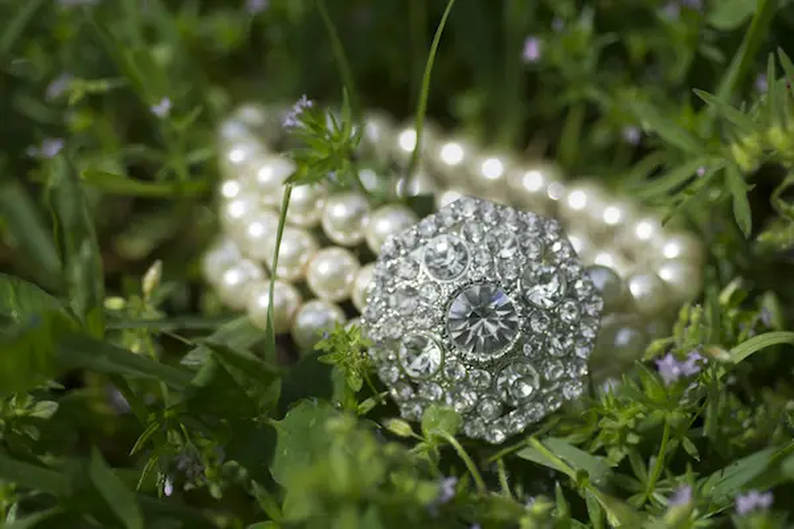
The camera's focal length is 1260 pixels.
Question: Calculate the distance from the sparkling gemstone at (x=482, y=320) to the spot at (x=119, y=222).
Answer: 94 millimetres

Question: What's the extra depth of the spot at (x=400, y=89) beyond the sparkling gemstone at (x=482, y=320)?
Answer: 83 millimetres

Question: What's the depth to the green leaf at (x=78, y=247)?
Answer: 160 millimetres

